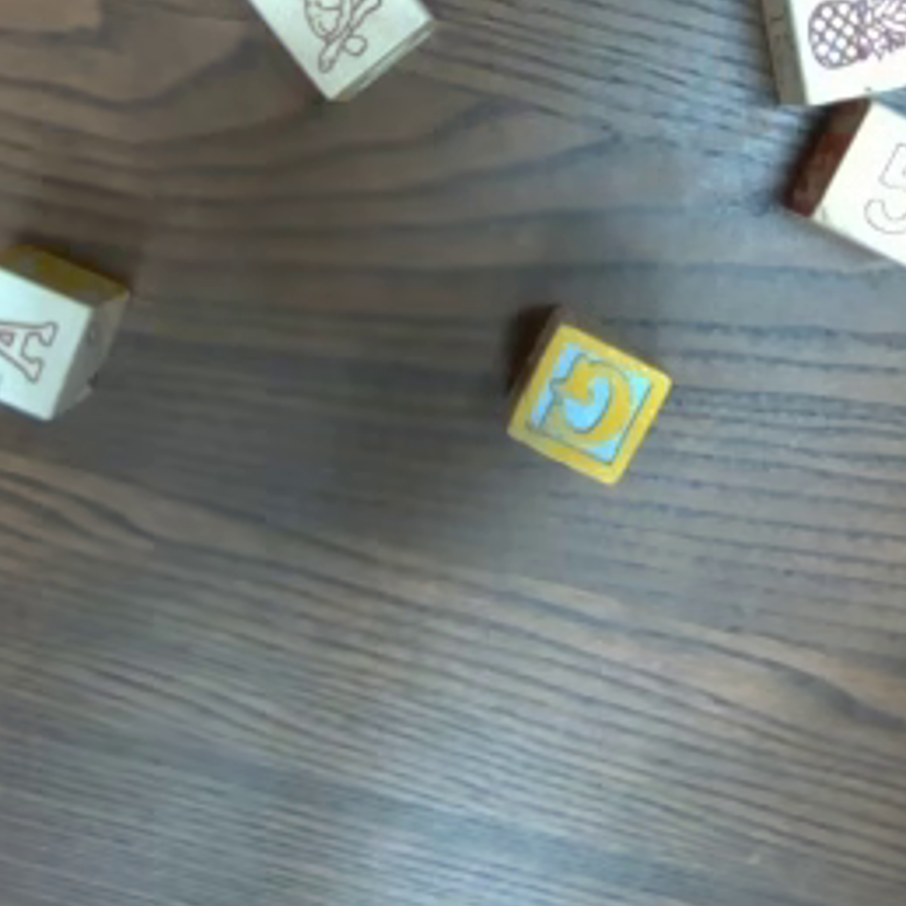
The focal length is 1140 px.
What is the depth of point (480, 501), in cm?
30.2
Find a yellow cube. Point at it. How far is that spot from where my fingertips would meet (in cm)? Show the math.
Where the fingertips would meet: pixel (483, 721), depth ≈ 9.5 cm
Yellow cube: pixel (596, 390), depth ≈ 26.5 cm
Ahead = object depth - fingertip depth = 26.5 - 9.5 = 17.0 cm
Right of the fingertips ≈ 2.5 cm
Down from the fingertips ≈ -1.7 cm
Straight-line distance = sqrt(ahead^2 + right^2 + down^2) = sqrt(17.0^2 + 2.5^2 + (-1.7)^2) = 17.3 cm
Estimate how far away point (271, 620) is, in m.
0.309
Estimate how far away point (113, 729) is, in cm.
31.6
